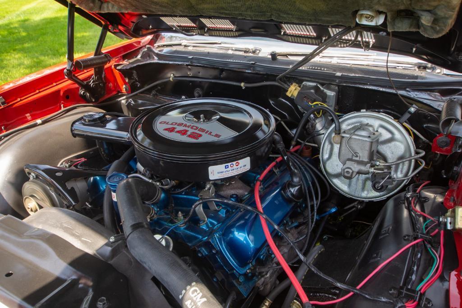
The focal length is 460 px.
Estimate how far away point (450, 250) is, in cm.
112.1
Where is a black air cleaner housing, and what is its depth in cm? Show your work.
Location: (202, 138)
Endpoints: (132, 142), (272, 134)
Size in the image = √((272 - 132)² + (142 - 134)²) = 140 px
Actual size ≈ 41.1 cm
Distance from the camera = focal length · actual size / size in the image = 460 · 41.1 / 140 = 135.0 cm
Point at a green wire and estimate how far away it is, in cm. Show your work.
Location: (430, 270)
Endpoints: (419, 289), (427, 221)
Size in the image = √((427 - 419)² + (289 - 221)²) = 68 px
Actual size ≈ 16.2 cm
Distance from the camera = focal length · actual size / size in the image = 460 · 16.2 / 68 = 109.6 cm
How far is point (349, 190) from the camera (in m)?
1.464
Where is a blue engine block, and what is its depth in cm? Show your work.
Location: (227, 228)
Endpoints: (116, 210), (286, 217)
Size in the image = √((286 - 116)² + (217 - 210)²) = 170 px
Actual size ≈ 50.3 cm
Distance from the camera = focal length · actual size / size in the image = 460 · 50.3 / 170 = 136.1 cm
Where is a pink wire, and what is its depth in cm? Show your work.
Location: (269, 234)
Endpoints: (262, 173), (303, 302)
Size in the image = √((303 - 262)² + (302 - 173)²) = 135 px
Actual size ≈ 36.9 cm
Distance from the camera = focal length · actual size / size in the image = 460 · 36.9 / 135 = 125.7 cm
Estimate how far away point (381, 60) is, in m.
1.687
